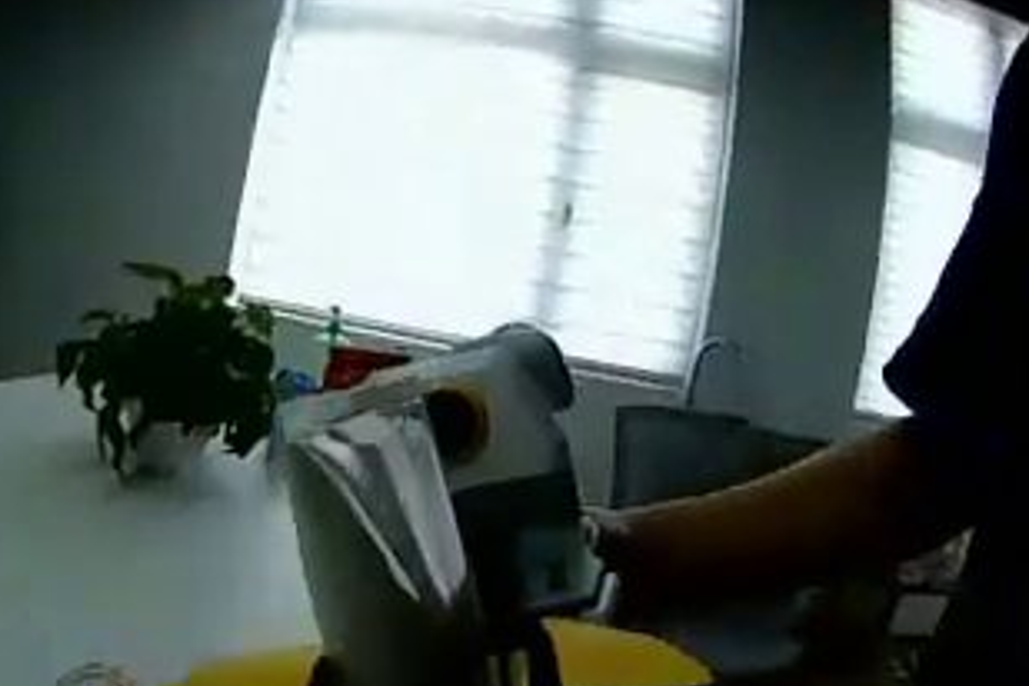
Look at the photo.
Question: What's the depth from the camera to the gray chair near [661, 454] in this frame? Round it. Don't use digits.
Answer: sixty-seven inches

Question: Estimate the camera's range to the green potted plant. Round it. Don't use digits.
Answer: forty inches

